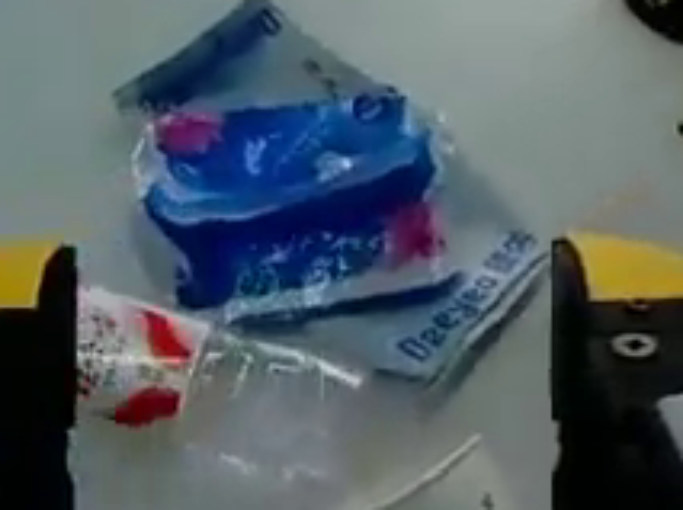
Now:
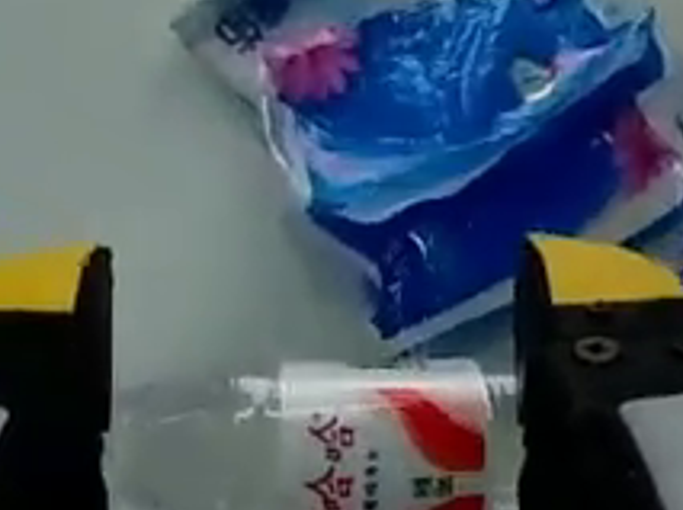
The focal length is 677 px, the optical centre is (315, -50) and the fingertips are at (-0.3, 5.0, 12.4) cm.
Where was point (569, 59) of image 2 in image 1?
[363, 156]
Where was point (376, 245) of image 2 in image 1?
[190, 245]
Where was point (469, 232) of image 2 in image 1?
[252, 253]
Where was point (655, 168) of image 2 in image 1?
[423, 251]
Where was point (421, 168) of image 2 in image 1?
[229, 201]
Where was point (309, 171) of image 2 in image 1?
[154, 188]
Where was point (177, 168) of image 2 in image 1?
[91, 183]
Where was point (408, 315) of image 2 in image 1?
[200, 297]
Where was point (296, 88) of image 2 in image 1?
[172, 143]
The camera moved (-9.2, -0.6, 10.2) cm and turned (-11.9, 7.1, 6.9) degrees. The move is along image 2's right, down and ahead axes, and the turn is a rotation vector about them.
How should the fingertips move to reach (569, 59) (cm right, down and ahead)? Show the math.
In image 1: (363, 156)
Lens distortion: noticeable, but triangulation still works here
Corrected for the turn = (363, 156) rotated by (11.9, -7.1, -6.9) degrees = (294, 7)
Shift in x = 294 - 569 = -275 px
Pixels from centre = 294 - 315 = -21 px
Depth = (focal length * move right - pixels from centre * move ahead) / shift = (677 * (-9.2) - (-21) * 10.2) / (-275) = (-6228.4 - (-214.2)) / (-275) = -6014.2 / (-275) = 21.9 cm
Right of the camera ≈ 8.7 cm
Down from the camera ≈ 3.7 cm
Offset = (right, down, depth) - fingertips = (8.7, 3.7, 21.9) - (-0.3, 5.0, 12.4) = (9.0, -1.3, 9.5) cm
Would the fingertips close on that exact spot? no
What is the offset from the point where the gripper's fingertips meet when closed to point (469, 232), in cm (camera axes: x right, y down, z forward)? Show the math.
In image 1: (252, 253)
Lens distortion: noticeable, but triangulation still works here
Corrected for the turn = (252, 253) rotated by (11.9, -7.1, -6.9) degrees = (200, 110)
Shift in x = 200 - 469 = -269 px
Pixels from centre = 200 - 315 = -115 px
Depth = (focal length * move right - pixels from centre * move ahead) / shift = (677 * (-9.2) - (-115) * 10.2) / (-269) = (-6228.4 - (-1173)) / (-269) = -5055.4 / (-269) = 18.8 cm
Right of the camera ≈ 4.7 cm
Down from the camera ≈ 8.5 cm
Offset = (right, down, depth) - fingertips = (4.7, 8.5, 18.8) - (-0.3, 5.0, 12.4) = (5.0, 3.5, 6.4) cm
Would the fingertips close on that exact spot? no
